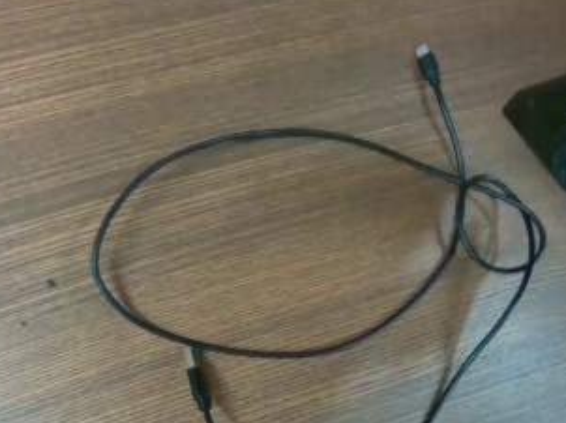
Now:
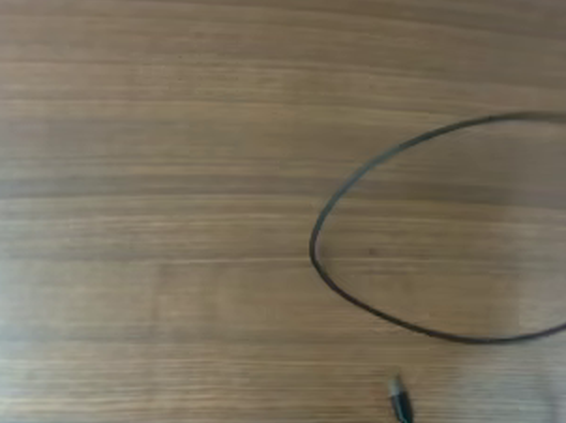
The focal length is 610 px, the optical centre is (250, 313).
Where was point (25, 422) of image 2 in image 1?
out of view
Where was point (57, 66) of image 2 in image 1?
out of view
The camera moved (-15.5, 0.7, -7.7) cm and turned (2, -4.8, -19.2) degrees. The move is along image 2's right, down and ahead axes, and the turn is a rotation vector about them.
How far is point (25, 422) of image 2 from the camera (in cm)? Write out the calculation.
In image 1: out of view, so can't triangulate
Depth by eye ~ 37.5 cm
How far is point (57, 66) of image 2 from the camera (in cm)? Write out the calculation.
In image 1: out of view, so can't triangulate
Depth by eye ~ 40.3 cm
